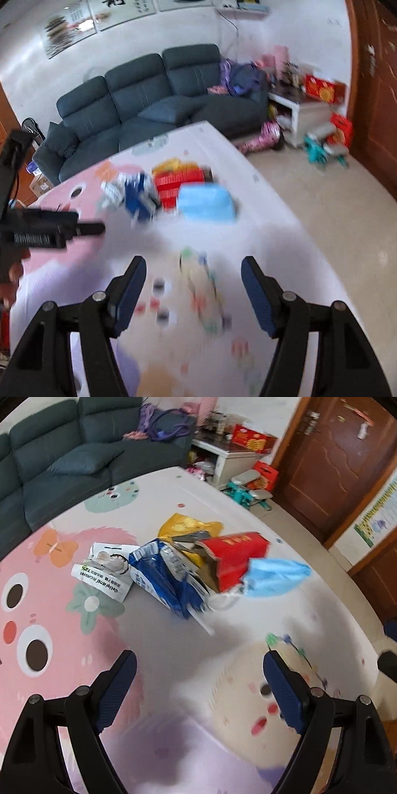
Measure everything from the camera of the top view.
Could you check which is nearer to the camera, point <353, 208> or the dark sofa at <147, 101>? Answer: Point <353, 208>.
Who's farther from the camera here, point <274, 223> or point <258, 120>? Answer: Point <258, 120>.
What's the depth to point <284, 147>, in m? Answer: 1.49 m.
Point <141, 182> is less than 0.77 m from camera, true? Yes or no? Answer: Yes.
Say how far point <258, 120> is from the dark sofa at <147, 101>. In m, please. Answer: 1.02 m.
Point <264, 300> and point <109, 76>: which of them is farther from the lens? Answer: Point <109, 76>.
